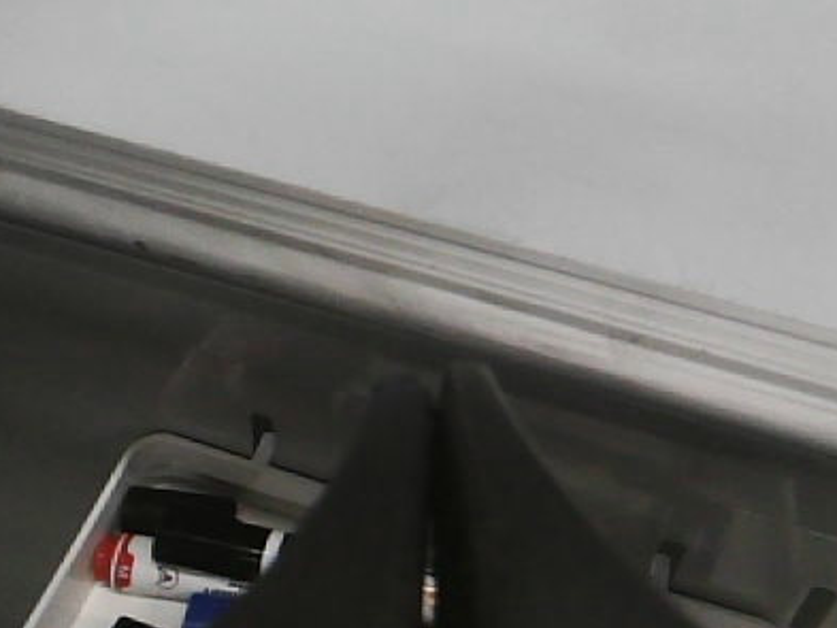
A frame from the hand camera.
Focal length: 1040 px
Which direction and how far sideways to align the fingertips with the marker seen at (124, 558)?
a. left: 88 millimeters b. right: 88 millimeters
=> a
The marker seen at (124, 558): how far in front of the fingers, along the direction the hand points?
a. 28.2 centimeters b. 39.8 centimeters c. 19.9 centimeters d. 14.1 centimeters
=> d
